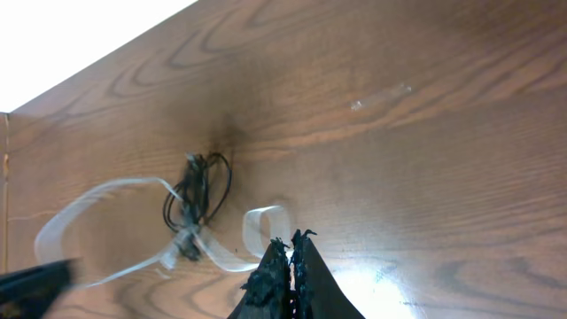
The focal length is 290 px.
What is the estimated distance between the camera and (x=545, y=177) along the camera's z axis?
1.034 ft

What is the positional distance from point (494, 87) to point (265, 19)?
14.14 inches

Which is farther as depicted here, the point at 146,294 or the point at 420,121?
the point at 146,294

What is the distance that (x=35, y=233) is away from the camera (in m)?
0.78

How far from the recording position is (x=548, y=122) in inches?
12.48

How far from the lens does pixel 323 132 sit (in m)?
0.43

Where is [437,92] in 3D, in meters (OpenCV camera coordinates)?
(0.202, -0.085, 0.370)

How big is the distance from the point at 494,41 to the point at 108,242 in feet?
2.57

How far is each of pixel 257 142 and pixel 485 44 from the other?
34.0 centimetres

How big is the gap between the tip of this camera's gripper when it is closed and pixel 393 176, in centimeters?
32.8

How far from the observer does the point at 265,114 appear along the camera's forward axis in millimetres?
483

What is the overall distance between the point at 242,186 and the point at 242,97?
0.16 m

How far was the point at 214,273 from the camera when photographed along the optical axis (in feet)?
1.66

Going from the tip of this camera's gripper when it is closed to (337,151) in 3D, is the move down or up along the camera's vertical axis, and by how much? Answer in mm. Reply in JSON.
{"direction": "up", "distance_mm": 44}

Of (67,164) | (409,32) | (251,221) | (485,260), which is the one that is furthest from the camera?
(67,164)

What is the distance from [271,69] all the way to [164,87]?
0.25 m

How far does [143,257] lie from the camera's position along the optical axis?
0.59 meters

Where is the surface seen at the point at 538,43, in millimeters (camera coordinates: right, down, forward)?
(295, -131, 327)

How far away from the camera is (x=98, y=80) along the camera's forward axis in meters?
0.70

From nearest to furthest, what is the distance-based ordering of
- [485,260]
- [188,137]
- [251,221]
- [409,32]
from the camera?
[485,260]
[409,32]
[251,221]
[188,137]

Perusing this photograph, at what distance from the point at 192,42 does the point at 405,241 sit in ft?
1.70

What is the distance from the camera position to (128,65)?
0.66 meters

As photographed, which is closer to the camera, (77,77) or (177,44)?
(177,44)

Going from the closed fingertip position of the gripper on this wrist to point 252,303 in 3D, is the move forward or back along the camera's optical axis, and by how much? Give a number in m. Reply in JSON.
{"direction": "back", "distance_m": 0.036}

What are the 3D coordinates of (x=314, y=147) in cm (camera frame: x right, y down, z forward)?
(5.1, -1.6, 44.0)

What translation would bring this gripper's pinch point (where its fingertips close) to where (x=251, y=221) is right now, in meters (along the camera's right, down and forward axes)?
(-0.049, 0.071, 0.385)

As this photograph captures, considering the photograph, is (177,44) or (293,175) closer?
(293,175)
